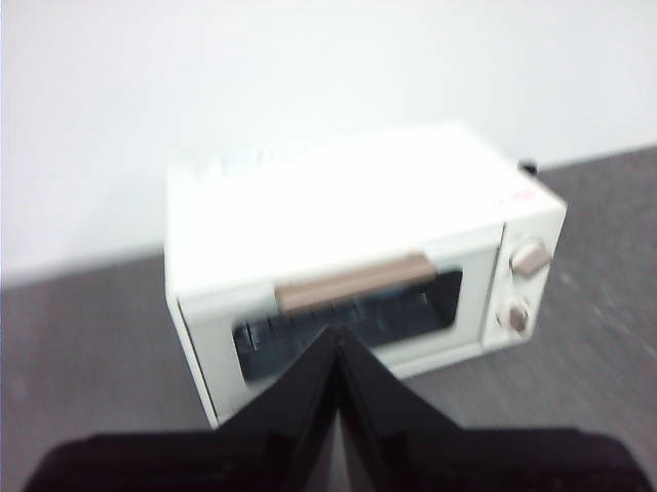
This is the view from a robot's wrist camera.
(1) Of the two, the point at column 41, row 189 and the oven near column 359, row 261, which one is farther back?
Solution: point at column 41, row 189
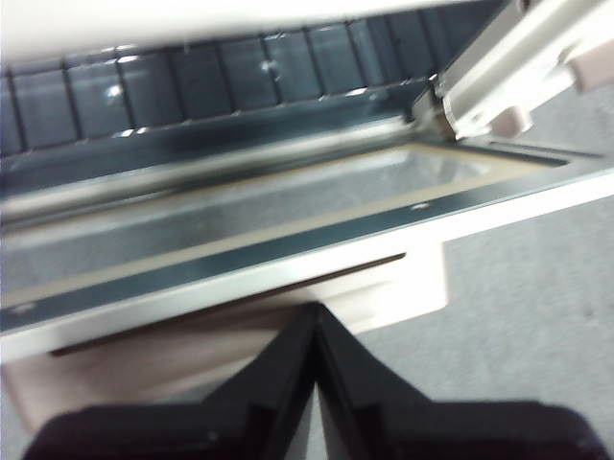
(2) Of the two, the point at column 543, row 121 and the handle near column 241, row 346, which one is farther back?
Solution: point at column 543, row 121
